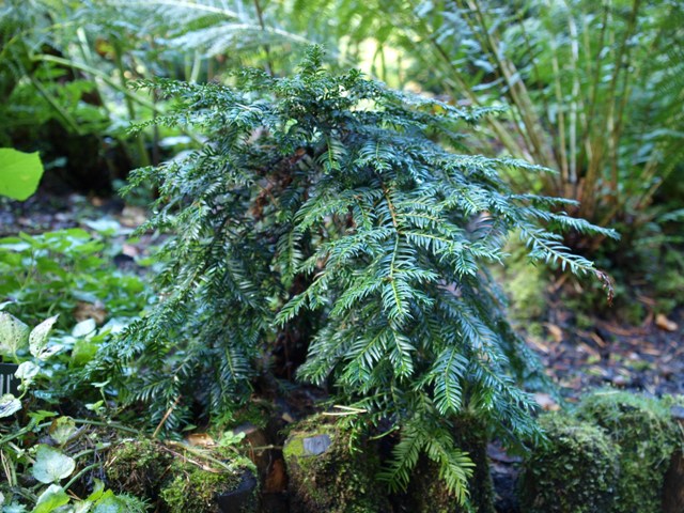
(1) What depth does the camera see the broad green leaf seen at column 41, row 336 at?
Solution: Around 103.7 centimetres
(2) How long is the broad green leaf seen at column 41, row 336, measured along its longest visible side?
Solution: Around 5.5 centimetres
